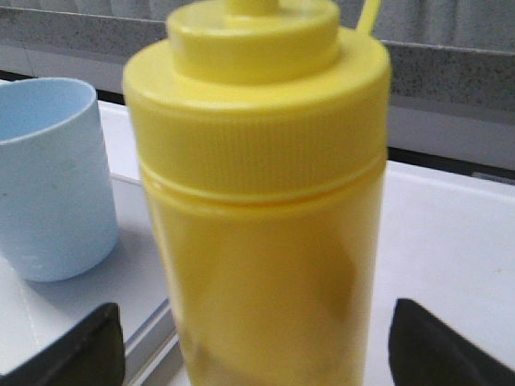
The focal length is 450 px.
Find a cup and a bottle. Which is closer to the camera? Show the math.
Cup: pixel (38, 193), depth ≈ 19.3 cm
Bottle: pixel (259, 103), depth ≈ 8.6 cm
Comparison: 8.6 < 19.3
Answer: bottle
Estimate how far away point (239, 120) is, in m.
0.085
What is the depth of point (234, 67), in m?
0.089
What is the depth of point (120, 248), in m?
0.253
